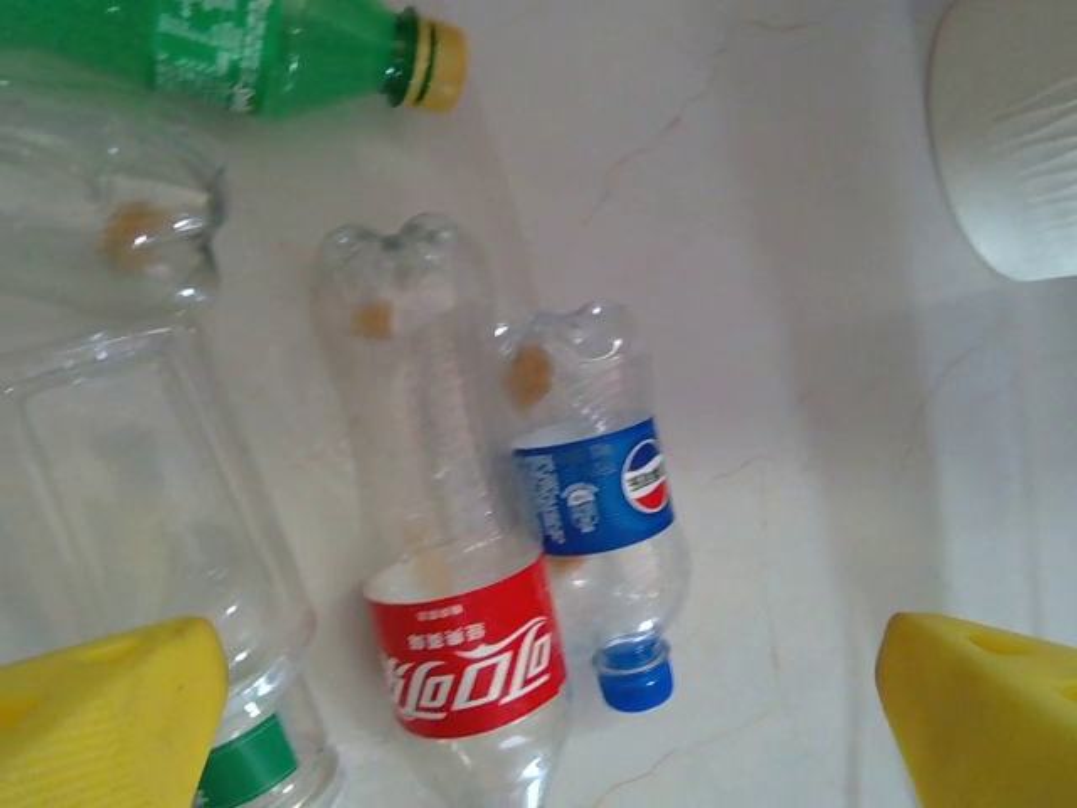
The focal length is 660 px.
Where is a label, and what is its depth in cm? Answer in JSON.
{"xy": [473, 660], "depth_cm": 20.4}
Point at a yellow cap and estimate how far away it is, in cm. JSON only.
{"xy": [440, 74], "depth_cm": 22.2}
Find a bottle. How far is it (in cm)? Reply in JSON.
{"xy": [578, 369], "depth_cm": 24.0}
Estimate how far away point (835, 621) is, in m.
0.378
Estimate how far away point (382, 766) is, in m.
0.244
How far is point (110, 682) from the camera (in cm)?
7.2
